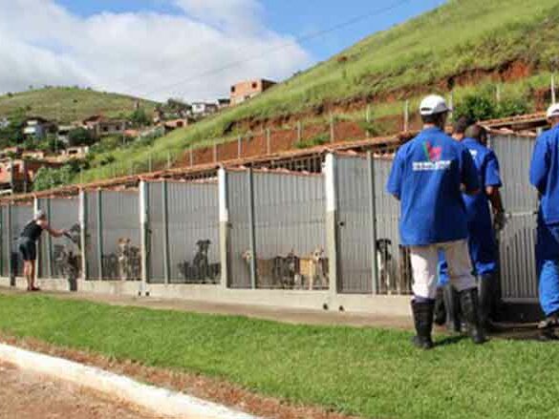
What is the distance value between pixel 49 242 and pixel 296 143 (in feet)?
80.0

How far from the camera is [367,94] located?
167ft

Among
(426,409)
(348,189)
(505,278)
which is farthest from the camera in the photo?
(348,189)

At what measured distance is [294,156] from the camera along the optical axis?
13.5 meters

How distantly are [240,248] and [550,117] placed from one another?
642 centimetres

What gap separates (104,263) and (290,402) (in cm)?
1107

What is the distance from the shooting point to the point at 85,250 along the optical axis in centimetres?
1670

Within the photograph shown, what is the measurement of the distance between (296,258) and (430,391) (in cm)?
654

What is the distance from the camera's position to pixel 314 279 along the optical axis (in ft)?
38.1

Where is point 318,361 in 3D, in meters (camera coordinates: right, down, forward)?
(0.30, 1.15, 6.77)

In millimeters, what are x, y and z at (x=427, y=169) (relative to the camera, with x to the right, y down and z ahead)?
(1080, -293, 6492)

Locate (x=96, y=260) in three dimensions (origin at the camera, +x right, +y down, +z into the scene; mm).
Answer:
(-3387, 935, 16508)

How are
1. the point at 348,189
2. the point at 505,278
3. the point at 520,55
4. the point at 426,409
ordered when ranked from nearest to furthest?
the point at 426,409, the point at 505,278, the point at 348,189, the point at 520,55

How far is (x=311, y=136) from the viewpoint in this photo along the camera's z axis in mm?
43892

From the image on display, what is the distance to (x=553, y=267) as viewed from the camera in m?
6.99

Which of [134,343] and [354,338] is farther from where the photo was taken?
[134,343]

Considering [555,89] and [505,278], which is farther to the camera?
[555,89]

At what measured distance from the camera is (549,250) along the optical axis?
705cm

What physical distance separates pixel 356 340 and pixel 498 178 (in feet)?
5.71

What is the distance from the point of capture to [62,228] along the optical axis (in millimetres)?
18003

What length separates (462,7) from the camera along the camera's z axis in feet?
242

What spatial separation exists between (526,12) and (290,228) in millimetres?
45711
